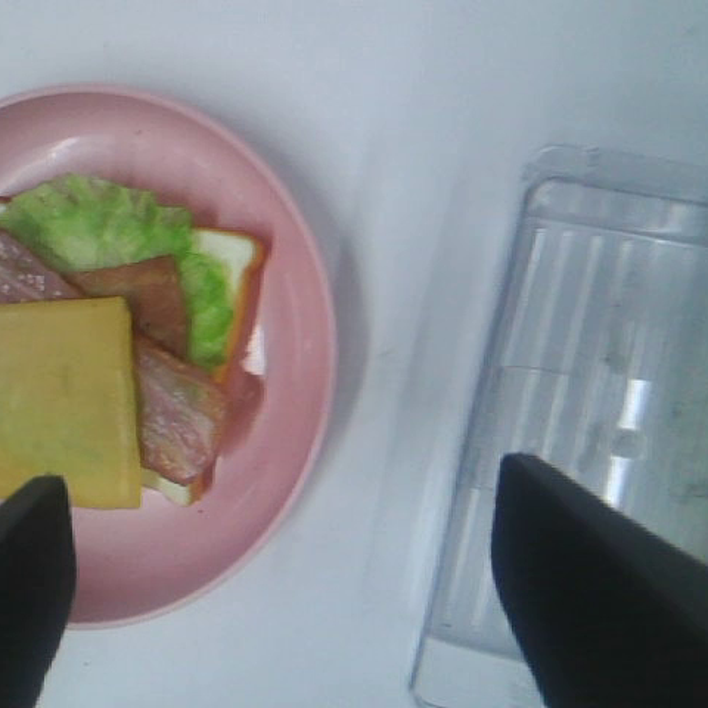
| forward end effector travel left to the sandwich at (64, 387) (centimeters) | 16 |
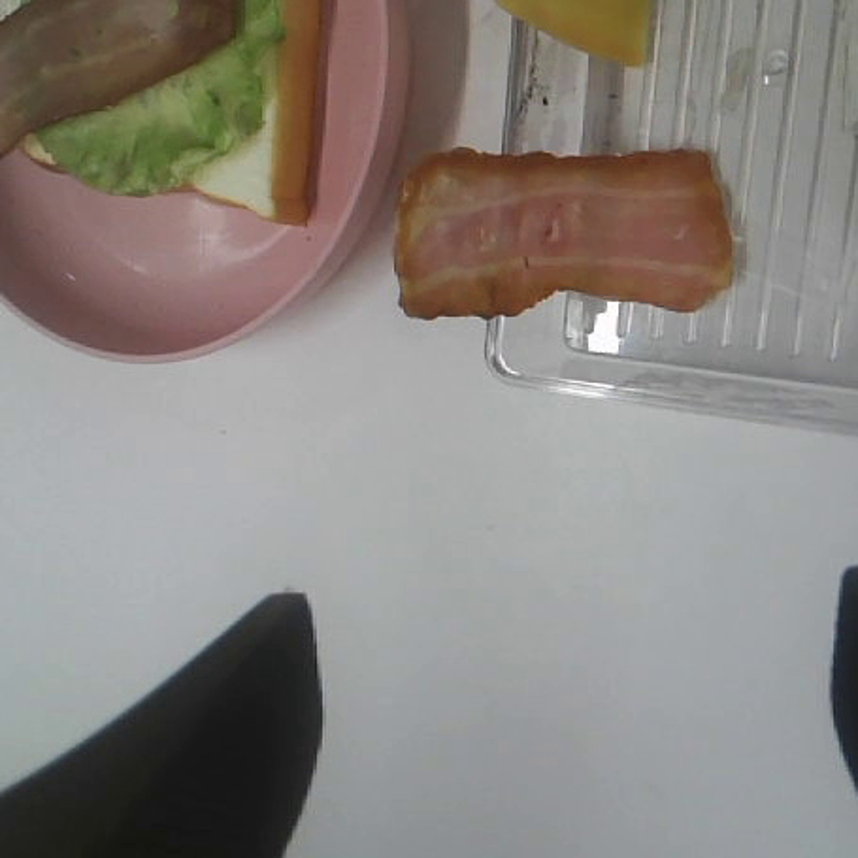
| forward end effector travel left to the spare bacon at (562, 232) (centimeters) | 19 |
